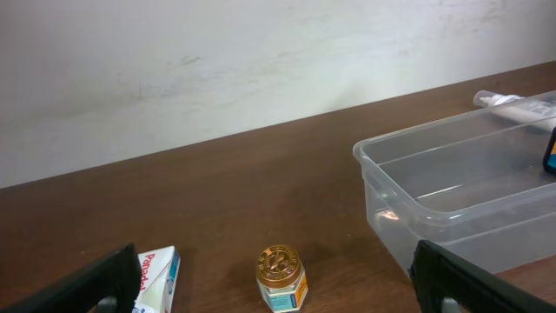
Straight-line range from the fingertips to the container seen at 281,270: 154 mm.
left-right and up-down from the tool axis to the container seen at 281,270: Right: 2 mm and down: 117 mm.
